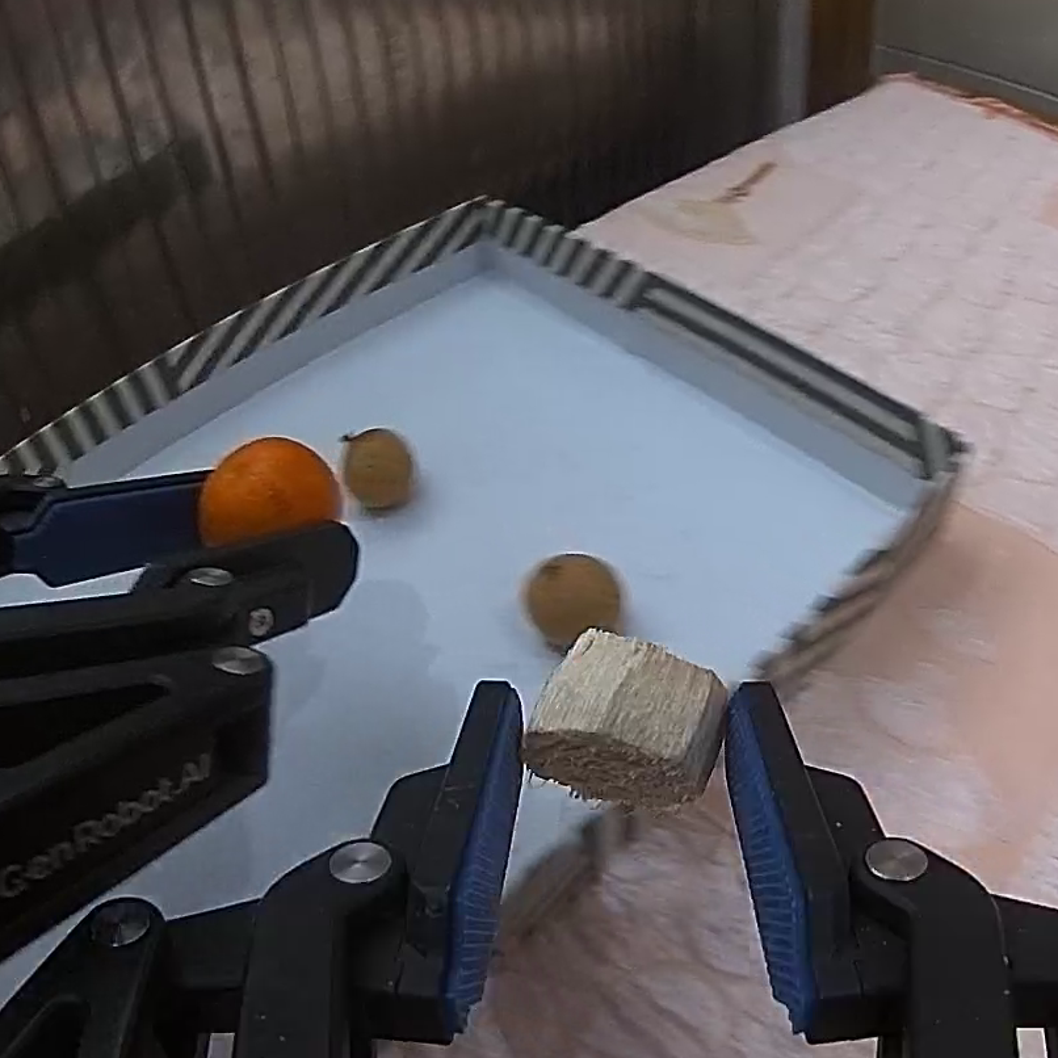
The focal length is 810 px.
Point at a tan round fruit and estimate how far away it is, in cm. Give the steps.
Position in the image: (570, 592)
Endpoints: (528, 614), (617, 581)
Size in pixels = sqrt((617 - 528)**2 + (614 - 581)**2) = 95 px
Physical size ~ 2.3 cm
Distance from the camera = focal length * physical size / size in pixels = 810 * 2.3 / 95 = 19.6 cm
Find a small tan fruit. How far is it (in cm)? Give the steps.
Position in the image: (380, 462)
Endpoints: (373, 428), (382, 510)
Size in pixels = sqrt((382 - 373)**2 + (510 - 428)**2) = 82 px
Physical size ~ 2.5 cm
Distance from the camera = focal length * physical size / size in pixels = 810 * 2.5 / 82 = 24.7 cm
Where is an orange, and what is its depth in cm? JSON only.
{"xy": [271, 486], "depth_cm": 15.5}
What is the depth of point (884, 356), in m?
0.294
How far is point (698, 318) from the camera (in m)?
0.265
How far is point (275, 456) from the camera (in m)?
0.159
